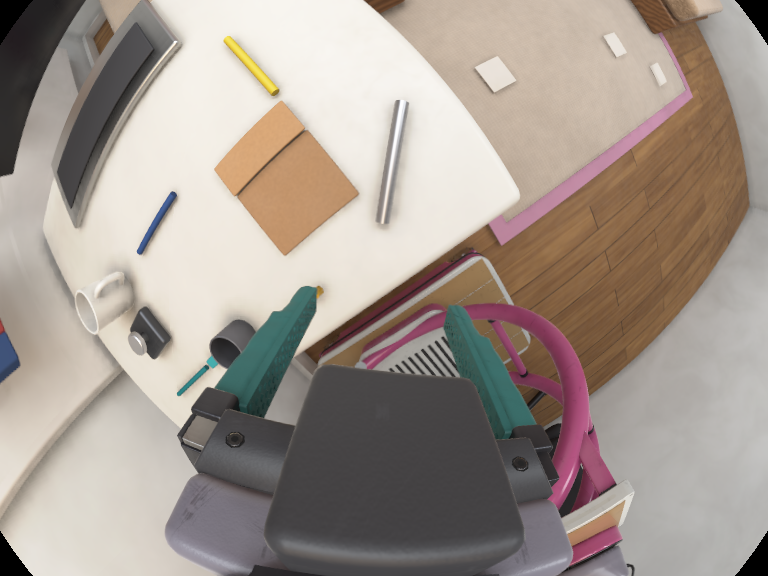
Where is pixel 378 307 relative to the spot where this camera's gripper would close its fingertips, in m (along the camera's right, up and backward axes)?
(-0.021, -0.067, -0.950)

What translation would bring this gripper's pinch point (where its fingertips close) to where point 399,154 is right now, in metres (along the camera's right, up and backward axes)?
(0.018, 0.155, -0.101)

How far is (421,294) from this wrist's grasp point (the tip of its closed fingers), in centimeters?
79.2

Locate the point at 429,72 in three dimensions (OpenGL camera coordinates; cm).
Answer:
(5.2, 24.6, -24.2)

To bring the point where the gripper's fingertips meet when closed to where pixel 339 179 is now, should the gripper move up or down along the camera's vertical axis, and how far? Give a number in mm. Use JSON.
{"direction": "up", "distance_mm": 133}

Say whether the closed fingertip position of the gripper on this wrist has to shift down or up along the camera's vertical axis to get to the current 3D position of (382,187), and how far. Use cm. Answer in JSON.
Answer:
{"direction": "up", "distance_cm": 12.1}

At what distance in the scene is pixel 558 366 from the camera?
42.2 centimetres

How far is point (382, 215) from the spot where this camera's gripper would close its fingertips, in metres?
0.15

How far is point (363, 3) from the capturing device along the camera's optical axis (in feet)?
0.67

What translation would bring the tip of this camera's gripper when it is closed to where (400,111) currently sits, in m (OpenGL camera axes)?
(0.019, 0.199, -0.080)

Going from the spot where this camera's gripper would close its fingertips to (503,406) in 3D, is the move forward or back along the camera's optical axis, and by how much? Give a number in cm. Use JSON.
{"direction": "back", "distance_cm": 8.3}

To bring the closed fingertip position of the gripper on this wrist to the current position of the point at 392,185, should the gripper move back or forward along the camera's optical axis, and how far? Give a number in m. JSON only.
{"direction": "forward", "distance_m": 0.111}

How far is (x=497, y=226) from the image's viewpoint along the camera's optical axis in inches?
40.02

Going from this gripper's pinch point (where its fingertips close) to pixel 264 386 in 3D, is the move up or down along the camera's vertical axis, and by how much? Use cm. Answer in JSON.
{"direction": "down", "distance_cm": 2.2}

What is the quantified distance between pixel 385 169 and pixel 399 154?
0.074 ft

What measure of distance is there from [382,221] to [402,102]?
135 mm

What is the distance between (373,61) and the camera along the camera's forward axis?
23.7 cm

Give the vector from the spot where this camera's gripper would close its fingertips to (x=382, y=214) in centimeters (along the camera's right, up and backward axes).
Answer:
(0.0, 9.2, -12.2)

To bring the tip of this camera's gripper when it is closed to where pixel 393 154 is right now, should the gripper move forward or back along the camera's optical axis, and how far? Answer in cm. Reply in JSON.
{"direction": "forward", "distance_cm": 9.8}

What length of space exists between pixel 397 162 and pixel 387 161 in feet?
0.04
